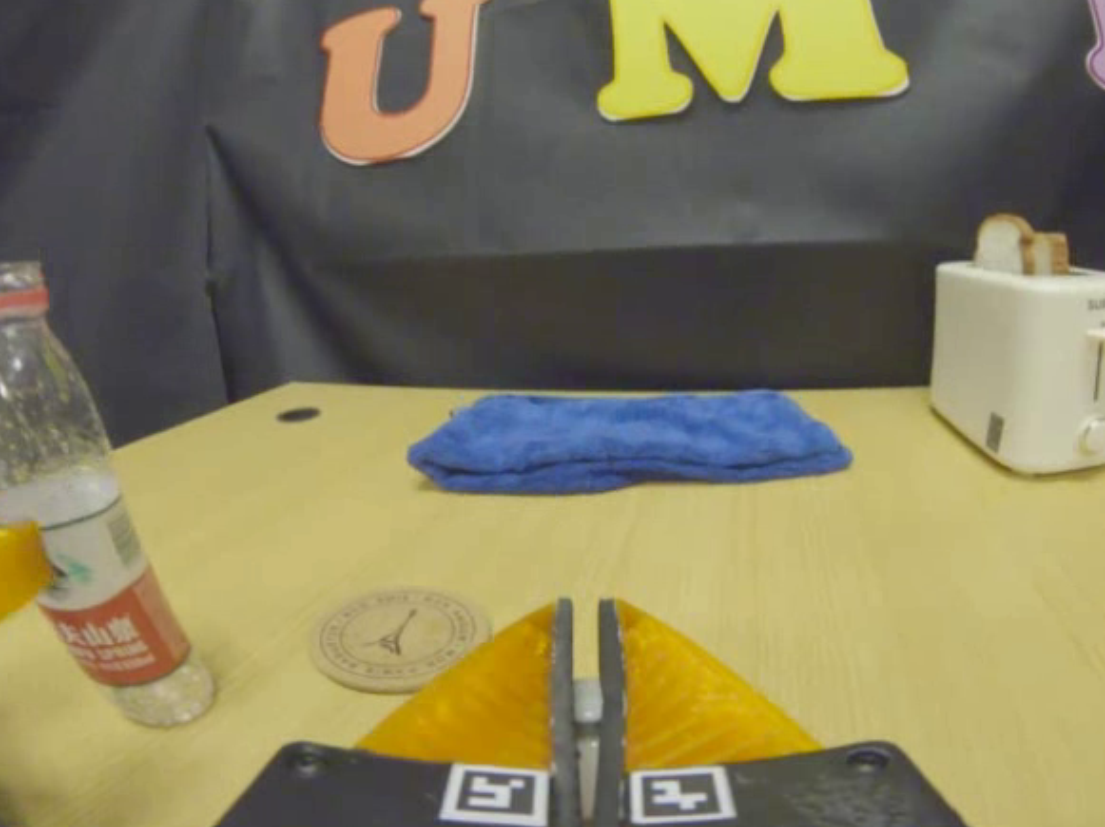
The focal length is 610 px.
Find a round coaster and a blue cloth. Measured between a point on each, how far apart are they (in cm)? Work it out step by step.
Round coaster: at (396, 634), depth ≈ 26.6 cm
Blue cloth: at (522, 443), depth ≈ 50.6 cm
Offset across the image ≈ 8.0 cm
Depth offset = 50.6 − 26.6 = 24.0 cm
Distance = √(offset across the image² + depth offset²) = √(8.0² + 24.0²) = 25.3 cm
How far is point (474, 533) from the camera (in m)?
0.400
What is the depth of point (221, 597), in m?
0.292
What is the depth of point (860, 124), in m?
0.579
